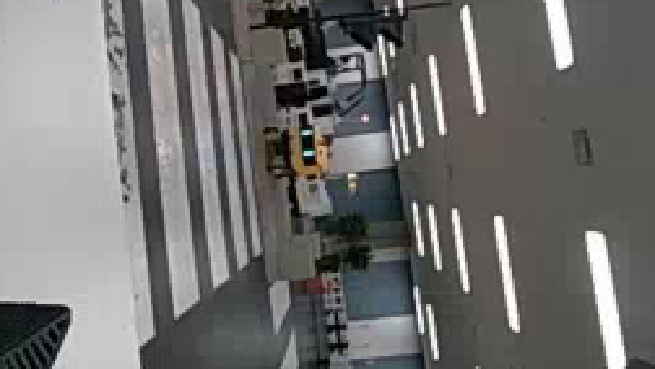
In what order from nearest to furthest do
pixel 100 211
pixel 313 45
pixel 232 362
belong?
pixel 100 211 < pixel 232 362 < pixel 313 45

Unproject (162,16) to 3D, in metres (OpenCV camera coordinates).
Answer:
(-1.057, -1.072, 3.462)

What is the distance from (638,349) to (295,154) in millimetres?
4280

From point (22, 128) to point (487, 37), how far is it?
596.2 cm

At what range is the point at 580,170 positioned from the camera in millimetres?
4170

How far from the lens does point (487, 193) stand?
22.266 ft

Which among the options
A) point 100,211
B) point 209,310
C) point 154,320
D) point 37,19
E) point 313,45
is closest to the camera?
point 37,19

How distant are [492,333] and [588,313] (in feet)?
10.42

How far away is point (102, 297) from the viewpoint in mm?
536

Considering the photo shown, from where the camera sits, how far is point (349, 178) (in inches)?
403.45

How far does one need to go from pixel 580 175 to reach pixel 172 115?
2.87 m

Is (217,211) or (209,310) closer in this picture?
(209,310)

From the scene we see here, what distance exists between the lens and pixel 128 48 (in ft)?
9.12

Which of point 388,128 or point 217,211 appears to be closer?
point 217,211

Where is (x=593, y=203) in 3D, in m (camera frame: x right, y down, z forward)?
(1.798, 0.125, 4.035)

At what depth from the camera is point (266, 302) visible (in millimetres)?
6254

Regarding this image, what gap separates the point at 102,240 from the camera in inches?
21.54

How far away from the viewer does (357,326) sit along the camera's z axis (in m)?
10.53

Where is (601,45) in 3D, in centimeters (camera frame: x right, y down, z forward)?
(167.4, -86.1, 357.7)

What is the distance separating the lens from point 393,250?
406.75 inches

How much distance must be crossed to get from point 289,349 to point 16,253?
7.55m

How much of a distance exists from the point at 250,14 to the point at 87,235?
253.73 inches

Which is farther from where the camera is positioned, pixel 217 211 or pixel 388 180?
pixel 388 180
